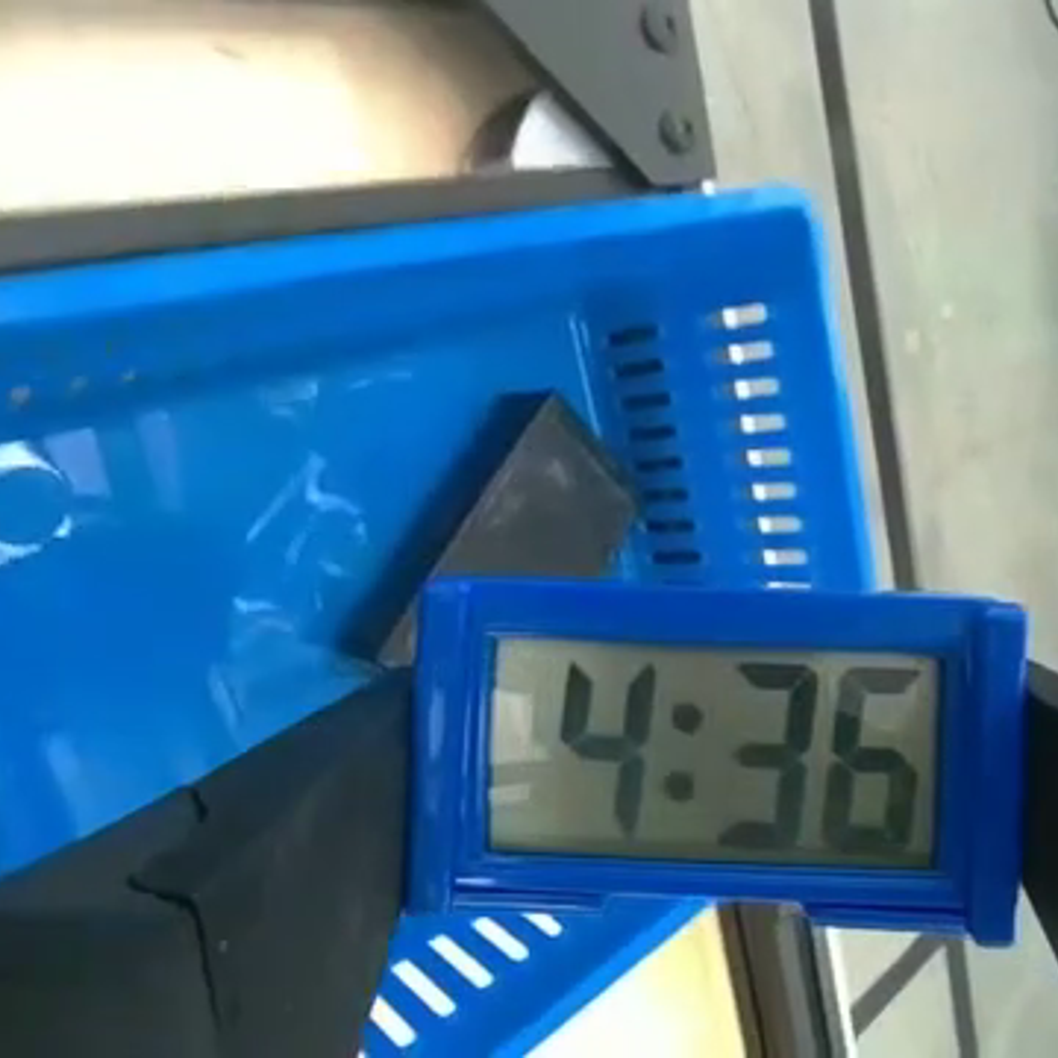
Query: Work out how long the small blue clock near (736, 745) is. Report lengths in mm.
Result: Around 59 mm long.
